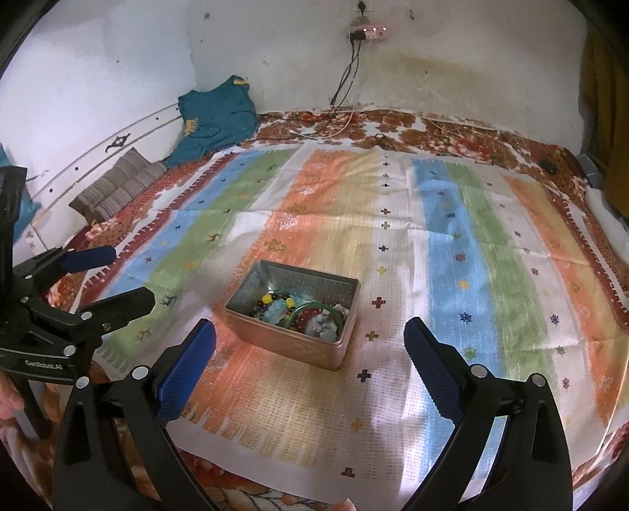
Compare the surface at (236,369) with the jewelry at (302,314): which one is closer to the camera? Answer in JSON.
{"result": "surface at (236,369)"}
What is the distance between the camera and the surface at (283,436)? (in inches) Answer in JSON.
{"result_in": 7.8}
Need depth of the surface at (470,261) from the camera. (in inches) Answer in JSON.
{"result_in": 14.0}
